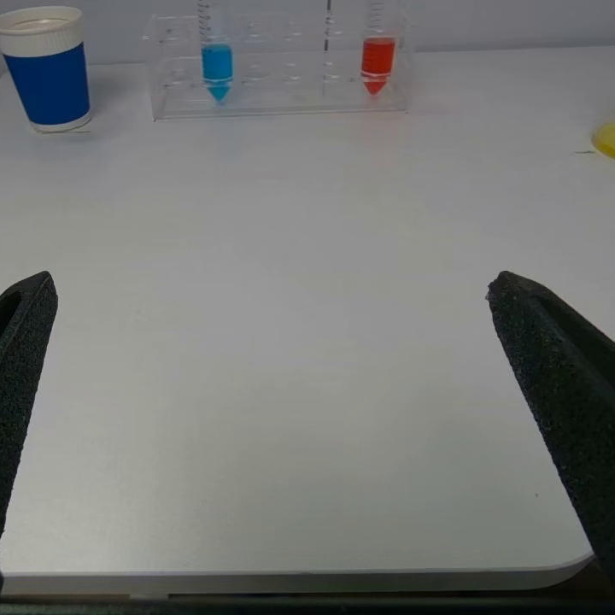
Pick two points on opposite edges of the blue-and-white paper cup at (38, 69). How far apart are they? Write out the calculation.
Actual span ≈ 6.5 cm
Opposite edges: (10, 72), (84, 66)
Span in the image = √((84 - 10)² + (72 - 66)²) = 74 px
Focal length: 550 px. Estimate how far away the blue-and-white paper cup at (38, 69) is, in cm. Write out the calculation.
Depth = focal length · actual span / span in the image = 550 · 6.5 / 74 = 48.3 cm
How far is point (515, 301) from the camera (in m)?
0.11
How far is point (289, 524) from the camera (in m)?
0.22
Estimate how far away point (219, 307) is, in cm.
32.2
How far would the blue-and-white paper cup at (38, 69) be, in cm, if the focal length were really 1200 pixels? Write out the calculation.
Depth = focal length · actual span / span in the image = 1200 · 6.5 / 74 = 105.4 cm
